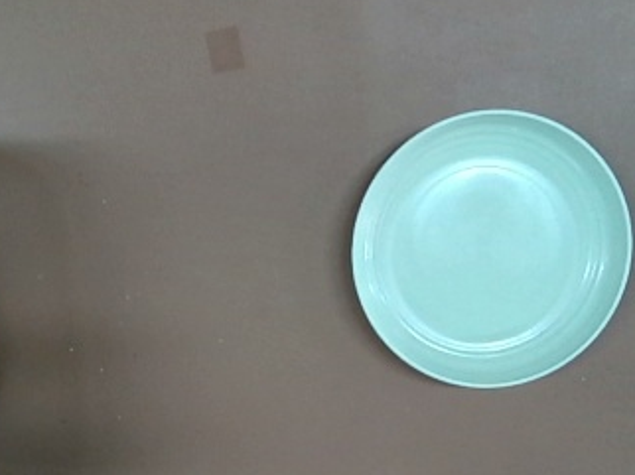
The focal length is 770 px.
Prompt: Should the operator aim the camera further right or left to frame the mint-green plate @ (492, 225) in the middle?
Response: right

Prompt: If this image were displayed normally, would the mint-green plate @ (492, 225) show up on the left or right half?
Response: right

